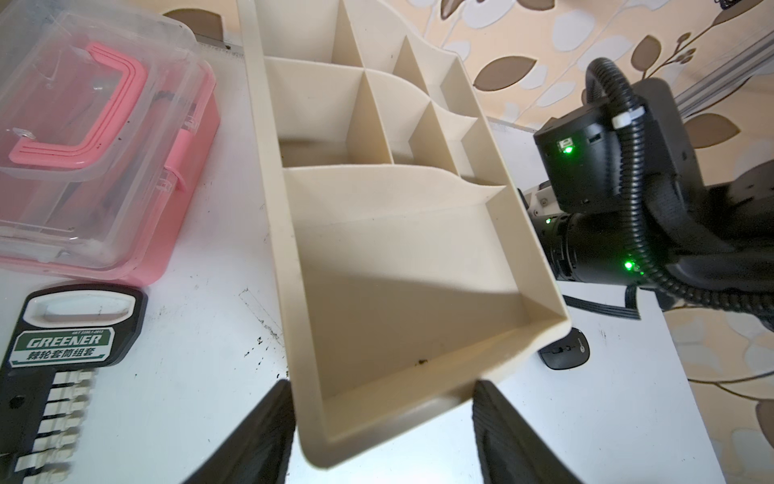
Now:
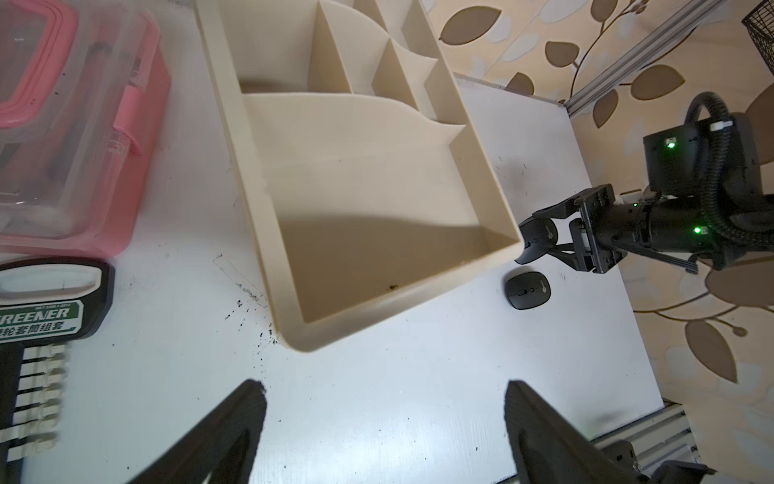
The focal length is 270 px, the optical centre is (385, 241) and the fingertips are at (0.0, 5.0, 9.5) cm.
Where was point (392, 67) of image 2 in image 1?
[431, 126]
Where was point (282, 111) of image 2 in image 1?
[320, 180]
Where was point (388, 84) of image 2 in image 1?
[427, 141]
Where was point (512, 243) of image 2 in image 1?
[560, 321]
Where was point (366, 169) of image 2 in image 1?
[400, 227]
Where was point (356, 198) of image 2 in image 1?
[388, 260]
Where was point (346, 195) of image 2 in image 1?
[377, 256]
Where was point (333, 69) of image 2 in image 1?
[373, 132]
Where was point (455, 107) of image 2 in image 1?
[495, 166]
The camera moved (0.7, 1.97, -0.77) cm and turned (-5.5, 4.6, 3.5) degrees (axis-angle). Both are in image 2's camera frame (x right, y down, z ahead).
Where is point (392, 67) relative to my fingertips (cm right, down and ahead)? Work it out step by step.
Same point in image 1: (431, 126)
Lens distortion: small, but non-square pixels can throw off triangulation
Depth by eye: about 18.9 cm
Right of the camera: about 0.5 cm
Down from the camera: about -11.5 cm
From the fingertips = (right, down, depth) - fingertips = (0.5, -11.5, 18.9) - (0.0, 5.0, 9.5) = (0.5, -16.5, 9.4) cm
Would closing now pinch that exact spot? no
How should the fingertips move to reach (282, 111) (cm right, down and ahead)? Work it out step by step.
Same point in image 1: (320, 180)
Lens distortion: small, but non-square pixels can throw off triangulation
Depth by eye: about 13.2 cm
Right of the camera: about -5.0 cm
Down from the camera: about -6.0 cm
From the fingertips = (right, down, depth) - fingertips = (-5.0, -6.0, 13.2) - (0.0, 5.0, 9.5) = (-5.0, -11.0, 3.7) cm
Would closing now pinch that exact spot? no
